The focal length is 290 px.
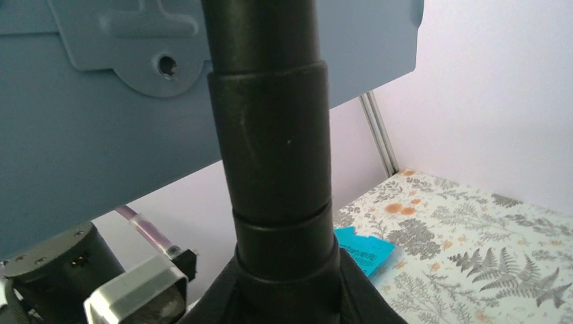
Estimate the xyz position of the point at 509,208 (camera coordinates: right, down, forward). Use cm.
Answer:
(42.7, 8.5, 55.1)

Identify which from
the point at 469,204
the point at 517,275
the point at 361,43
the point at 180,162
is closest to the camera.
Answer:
the point at 180,162

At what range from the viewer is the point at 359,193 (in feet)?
2.905

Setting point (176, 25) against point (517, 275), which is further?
point (517, 275)

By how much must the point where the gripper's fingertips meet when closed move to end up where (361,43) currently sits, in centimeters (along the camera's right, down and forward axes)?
(3.2, -9.0, 3.8)

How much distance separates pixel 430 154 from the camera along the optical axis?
726 millimetres

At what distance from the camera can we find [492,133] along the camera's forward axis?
0.537 metres

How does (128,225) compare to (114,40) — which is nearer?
(114,40)

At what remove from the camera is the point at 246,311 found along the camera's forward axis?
0.076 metres

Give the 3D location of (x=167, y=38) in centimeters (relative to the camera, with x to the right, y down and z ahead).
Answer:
(-2.9, -3.1, 7.0)

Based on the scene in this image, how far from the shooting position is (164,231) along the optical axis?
0.715 meters

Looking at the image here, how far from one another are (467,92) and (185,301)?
585 millimetres

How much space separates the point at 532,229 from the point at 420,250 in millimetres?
183

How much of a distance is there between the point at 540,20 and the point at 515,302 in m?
0.388

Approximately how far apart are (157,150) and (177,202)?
2.256 feet

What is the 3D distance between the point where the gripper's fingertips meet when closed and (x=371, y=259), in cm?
52.1

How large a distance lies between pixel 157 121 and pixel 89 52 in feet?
0.065

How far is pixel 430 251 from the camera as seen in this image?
0.544 m

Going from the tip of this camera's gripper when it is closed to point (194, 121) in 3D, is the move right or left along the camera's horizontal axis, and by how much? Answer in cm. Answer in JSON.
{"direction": "left", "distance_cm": 2.7}

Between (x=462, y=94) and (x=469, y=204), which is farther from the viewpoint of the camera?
(x=469, y=204)

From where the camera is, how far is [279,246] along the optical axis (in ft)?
0.216

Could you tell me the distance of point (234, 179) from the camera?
6.4cm

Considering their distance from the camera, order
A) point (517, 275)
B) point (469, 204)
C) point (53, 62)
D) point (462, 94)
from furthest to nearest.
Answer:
point (469, 204) → point (462, 94) → point (517, 275) → point (53, 62)

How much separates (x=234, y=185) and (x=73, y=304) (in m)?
0.216

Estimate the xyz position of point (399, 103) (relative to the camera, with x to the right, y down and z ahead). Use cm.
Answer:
(28.2, -15.4, 72.9)

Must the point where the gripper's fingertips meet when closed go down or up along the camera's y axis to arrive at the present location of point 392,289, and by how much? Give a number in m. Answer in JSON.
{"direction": "down", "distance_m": 0.185}

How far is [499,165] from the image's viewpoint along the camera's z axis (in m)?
0.560
